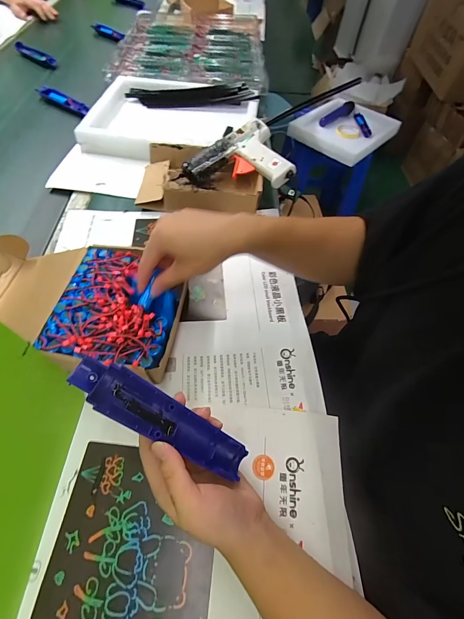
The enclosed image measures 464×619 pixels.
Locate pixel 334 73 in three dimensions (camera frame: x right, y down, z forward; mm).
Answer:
(580, -1335, 1689)

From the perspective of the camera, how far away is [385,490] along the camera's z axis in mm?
374

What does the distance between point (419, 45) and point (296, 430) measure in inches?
68.23

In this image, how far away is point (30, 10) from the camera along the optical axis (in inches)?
37.95

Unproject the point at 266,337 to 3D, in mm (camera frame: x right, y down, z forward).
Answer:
(47, 37, 414)

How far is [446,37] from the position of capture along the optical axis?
4.012 feet

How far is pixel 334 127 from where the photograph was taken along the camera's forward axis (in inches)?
42.01

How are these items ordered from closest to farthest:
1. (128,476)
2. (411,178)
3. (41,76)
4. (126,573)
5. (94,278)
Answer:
(126,573), (128,476), (94,278), (41,76), (411,178)

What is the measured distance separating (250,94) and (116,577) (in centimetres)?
84.8

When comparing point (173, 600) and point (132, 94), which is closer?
point (173, 600)

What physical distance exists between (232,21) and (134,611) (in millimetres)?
1389

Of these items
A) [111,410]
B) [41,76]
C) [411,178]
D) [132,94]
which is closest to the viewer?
[111,410]

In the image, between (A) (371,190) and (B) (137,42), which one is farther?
(A) (371,190)

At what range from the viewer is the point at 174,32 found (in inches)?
36.79

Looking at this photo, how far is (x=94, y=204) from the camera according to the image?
21.96 inches

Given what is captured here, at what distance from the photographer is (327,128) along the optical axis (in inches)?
41.75

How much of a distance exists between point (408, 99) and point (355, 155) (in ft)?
3.074

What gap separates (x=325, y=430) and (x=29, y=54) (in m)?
1.188

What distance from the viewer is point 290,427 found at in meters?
0.350

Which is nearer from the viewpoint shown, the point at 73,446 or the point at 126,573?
the point at 126,573

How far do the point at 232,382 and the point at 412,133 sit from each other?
1.855 m

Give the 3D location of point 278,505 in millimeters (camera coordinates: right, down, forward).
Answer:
(46, 192, 312)

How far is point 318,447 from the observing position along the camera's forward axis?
34.0cm
